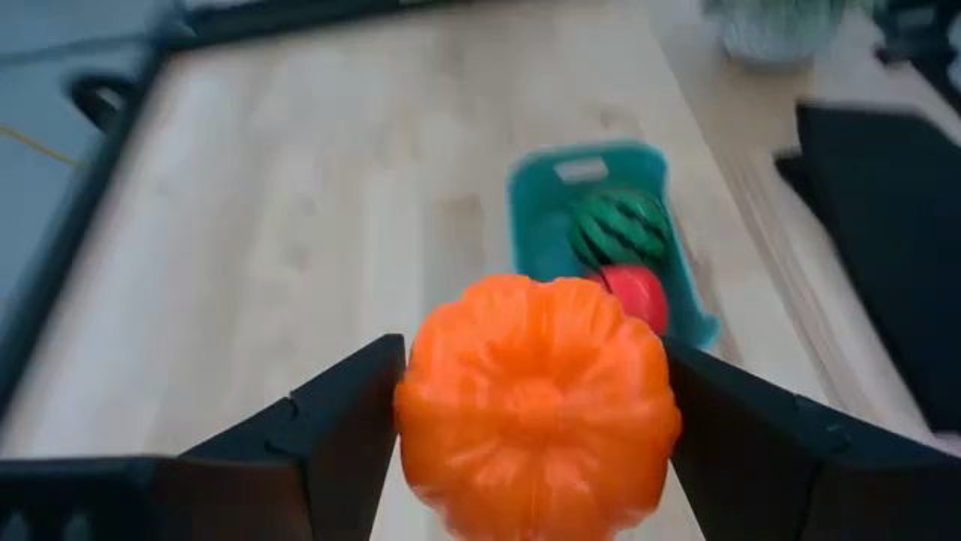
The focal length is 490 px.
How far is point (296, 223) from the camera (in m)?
0.40
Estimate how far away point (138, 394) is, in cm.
33.4
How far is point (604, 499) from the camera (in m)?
0.08
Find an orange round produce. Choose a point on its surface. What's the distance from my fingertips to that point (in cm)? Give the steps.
Where the fingertips would meet: pixel (529, 360), depth ≈ 11.0 cm
Orange round produce: pixel (538, 415), depth ≈ 8.3 cm
Forward = object depth − fingertip depth = 8.3 − 11.0 = -2.7 cm
Right of the fingertips ≈ -0.1 cm
Down from the fingertips ≈ 0.5 cm
Total distance = √(forward² + right² + down²) = √((-2.7)² + (-0.1)² + 0.5²) = 2.7 cm
